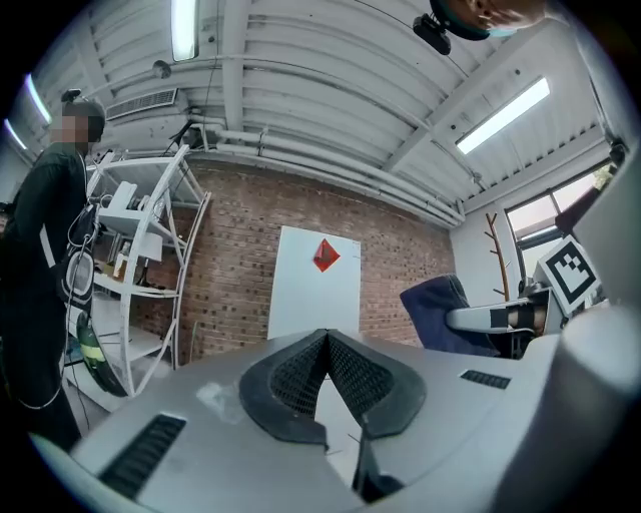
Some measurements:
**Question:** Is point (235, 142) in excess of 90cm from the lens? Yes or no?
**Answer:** Yes

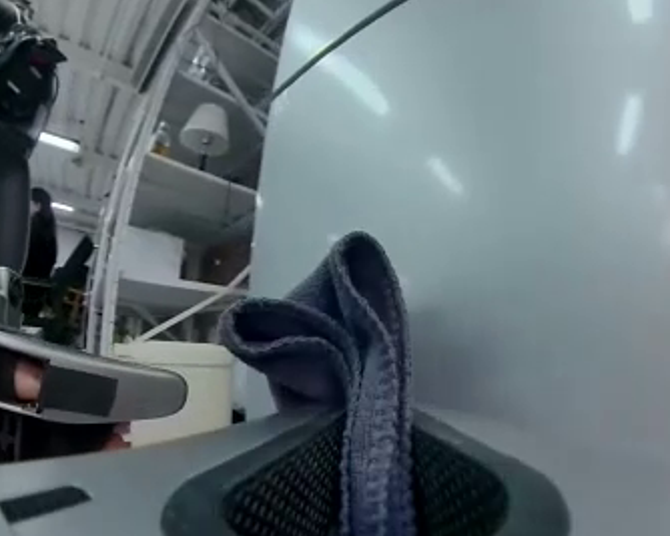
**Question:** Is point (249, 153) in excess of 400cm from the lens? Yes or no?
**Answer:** No

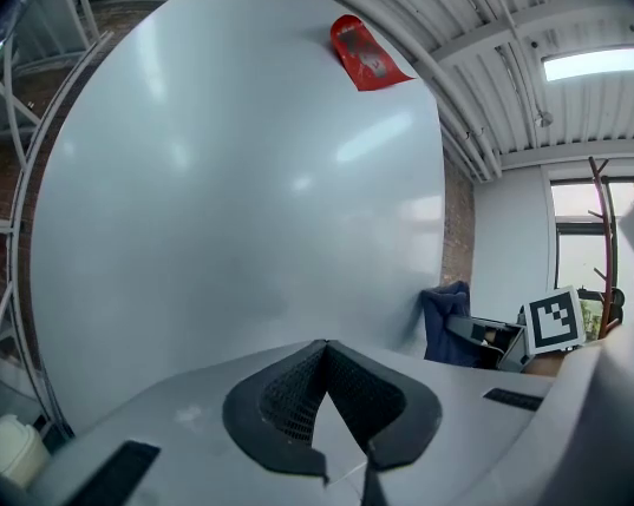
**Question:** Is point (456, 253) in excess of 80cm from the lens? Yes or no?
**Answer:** Yes

